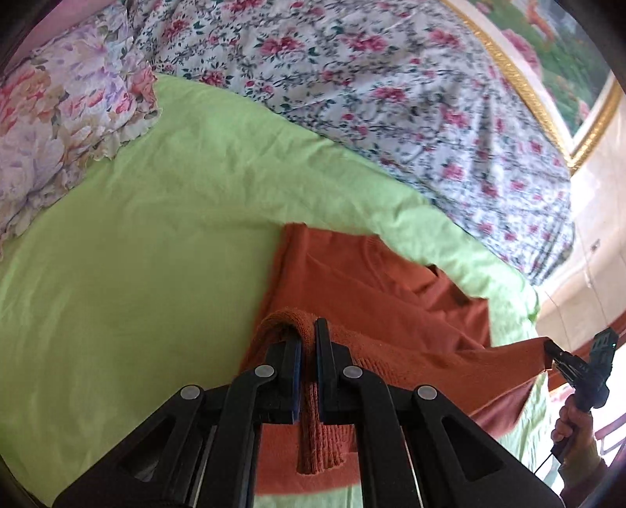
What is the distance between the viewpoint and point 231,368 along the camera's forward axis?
20.5 centimetres

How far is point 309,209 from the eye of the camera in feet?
1.103

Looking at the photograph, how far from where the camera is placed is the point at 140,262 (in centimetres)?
20.8

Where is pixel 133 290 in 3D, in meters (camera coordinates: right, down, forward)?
(-0.173, 0.027, 0.192)

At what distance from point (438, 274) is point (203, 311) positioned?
372 mm

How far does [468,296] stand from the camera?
395 millimetres

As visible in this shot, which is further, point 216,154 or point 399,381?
point 216,154

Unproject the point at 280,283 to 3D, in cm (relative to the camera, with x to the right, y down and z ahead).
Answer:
(-3.0, 2.2, 25.2)

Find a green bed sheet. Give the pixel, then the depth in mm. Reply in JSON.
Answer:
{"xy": [156, 242], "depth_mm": 226}

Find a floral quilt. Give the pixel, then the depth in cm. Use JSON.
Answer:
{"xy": [391, 78], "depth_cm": 24.4}

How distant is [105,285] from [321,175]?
0.320m

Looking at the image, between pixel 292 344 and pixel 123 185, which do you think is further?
pixel 123 185

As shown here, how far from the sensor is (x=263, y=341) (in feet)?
0.404

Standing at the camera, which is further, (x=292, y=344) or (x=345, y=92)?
(x=345, y=92)

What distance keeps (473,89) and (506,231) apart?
351mm

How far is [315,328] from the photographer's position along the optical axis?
0.105 m

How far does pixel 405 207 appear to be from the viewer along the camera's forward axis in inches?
15.12

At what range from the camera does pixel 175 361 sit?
0.600ft

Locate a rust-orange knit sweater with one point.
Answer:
[375,289]

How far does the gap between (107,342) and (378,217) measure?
396 mm

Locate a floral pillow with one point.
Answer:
(58, 117)
